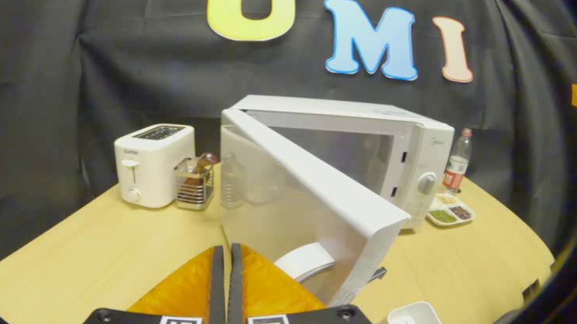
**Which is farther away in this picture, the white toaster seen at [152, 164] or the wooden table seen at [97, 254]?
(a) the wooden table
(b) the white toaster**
(b) the white toaster

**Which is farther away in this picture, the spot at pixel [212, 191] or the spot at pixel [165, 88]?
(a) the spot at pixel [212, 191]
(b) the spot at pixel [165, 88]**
(b) the spot at pixel [165, 88]

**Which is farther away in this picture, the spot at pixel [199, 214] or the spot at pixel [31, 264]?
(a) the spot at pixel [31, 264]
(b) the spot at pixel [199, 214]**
(b) the spot at pixel [199, 214]

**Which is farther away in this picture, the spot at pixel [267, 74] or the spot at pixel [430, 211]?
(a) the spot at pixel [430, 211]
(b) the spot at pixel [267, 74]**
(b) the spot at pixel [267, 74]

